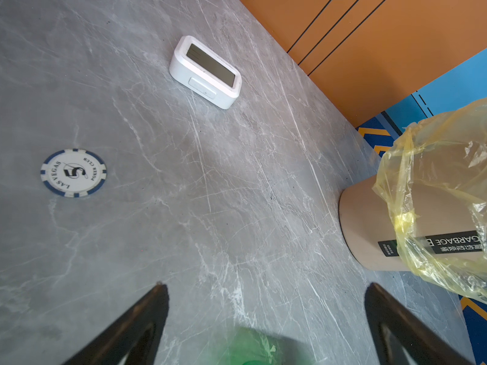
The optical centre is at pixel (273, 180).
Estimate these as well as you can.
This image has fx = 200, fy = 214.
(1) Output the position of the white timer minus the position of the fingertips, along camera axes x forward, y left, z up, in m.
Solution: (0.163, 0.077, 0.178)
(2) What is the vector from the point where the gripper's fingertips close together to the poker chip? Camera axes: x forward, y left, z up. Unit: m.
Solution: (0.075, 0.160, 0.055)
